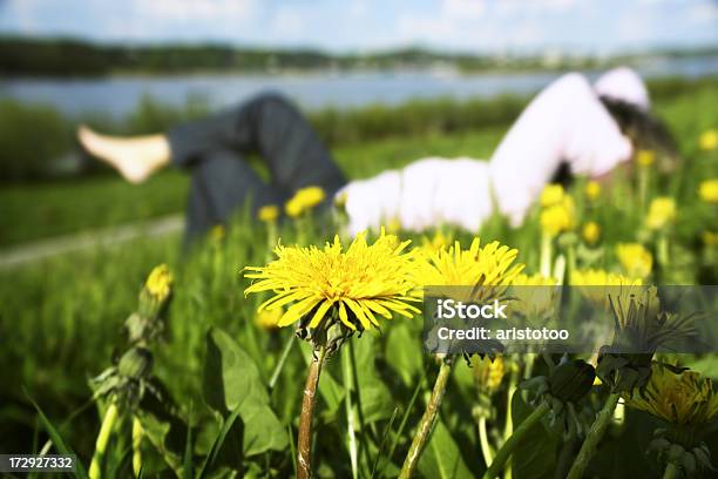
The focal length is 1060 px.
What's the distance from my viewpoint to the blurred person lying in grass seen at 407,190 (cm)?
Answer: 235.5 centimeters
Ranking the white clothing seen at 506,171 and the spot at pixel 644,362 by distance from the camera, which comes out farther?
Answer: The white clothing seen at 506,171
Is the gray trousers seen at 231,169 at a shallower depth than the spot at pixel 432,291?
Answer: No
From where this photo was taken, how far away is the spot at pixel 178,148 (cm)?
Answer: 277.9 centimeters
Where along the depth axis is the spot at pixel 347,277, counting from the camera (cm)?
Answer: 116.2 centimeters
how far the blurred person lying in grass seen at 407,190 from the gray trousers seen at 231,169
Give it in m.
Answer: 0.539 meters
